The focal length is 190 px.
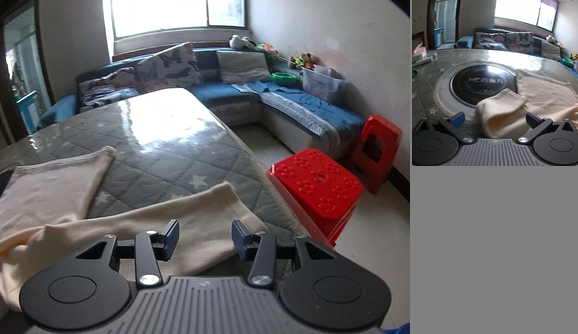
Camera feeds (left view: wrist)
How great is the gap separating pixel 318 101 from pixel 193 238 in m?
1.61

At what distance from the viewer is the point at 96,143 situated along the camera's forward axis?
32.8cm

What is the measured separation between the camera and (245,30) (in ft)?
7.01

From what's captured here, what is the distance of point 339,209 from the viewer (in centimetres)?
40.5

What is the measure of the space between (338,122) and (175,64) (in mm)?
1504

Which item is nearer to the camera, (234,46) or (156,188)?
(156,188)

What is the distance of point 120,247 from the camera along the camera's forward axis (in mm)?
82

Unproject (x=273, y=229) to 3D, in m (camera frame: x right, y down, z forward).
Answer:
(0.066, 0.049, 0.176)

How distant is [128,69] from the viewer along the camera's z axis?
4.971ft

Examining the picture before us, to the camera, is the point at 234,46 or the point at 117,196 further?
the point at 234,46

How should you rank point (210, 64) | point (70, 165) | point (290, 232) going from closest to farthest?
point (290, 232)
point (70, 165)
point (210, 64)

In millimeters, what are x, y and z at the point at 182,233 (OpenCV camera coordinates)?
(-22, 53, 178)

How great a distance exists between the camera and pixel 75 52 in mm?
1271

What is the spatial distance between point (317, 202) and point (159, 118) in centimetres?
43.3

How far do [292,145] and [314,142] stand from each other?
24.0cm

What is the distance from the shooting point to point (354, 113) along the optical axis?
1.16 meters

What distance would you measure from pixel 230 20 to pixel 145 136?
9.451 ft

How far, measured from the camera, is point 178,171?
0.25m

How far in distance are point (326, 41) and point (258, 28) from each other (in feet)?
3.91

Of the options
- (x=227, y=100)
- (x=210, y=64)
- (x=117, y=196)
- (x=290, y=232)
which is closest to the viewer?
(x=290, y=232)

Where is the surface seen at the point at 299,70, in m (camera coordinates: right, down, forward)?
(0.952, -1.107, 1.537)

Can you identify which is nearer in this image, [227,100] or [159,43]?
[227,100]

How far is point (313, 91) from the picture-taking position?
139.1 centimetres
